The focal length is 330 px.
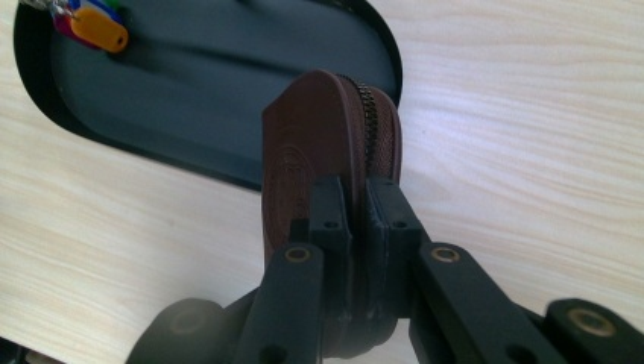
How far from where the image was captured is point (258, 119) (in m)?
0.257

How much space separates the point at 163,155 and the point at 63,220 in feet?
0.363

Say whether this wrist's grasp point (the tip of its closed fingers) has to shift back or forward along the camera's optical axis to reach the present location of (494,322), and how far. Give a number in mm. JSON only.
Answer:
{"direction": "back", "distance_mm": 62}

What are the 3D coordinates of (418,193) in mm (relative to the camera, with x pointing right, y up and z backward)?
(72, -9, -247)

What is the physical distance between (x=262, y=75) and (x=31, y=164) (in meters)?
0.220

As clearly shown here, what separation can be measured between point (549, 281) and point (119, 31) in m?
0.373

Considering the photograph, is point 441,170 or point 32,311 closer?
point 441,170

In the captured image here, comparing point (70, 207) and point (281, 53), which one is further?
point (70, 207)

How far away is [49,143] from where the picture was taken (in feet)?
0.927

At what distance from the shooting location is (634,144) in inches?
8.95

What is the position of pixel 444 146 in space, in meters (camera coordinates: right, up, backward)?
(0.090, 0.026, -0.243)

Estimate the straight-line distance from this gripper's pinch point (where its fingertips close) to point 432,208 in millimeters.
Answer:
153

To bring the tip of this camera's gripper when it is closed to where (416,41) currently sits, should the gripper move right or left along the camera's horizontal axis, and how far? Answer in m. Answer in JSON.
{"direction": "right", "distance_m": 0.061}

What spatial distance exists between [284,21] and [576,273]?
0.929 ft

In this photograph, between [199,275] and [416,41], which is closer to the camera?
[416,41]

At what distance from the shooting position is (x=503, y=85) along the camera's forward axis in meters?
0.236

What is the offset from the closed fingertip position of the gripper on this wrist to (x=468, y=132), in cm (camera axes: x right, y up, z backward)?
(9.9, 4.2, -12.8)

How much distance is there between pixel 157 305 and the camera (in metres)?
0.275

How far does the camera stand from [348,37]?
24.4 centimetres

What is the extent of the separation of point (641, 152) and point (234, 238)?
11.84 inches

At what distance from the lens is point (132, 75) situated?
0.885ft

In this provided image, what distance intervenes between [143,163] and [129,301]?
0.118 m

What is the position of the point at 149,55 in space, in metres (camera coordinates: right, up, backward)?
(-0.140, 0.103, -0.267)

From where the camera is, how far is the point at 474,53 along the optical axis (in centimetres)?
23.7

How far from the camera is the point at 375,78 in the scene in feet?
0.798
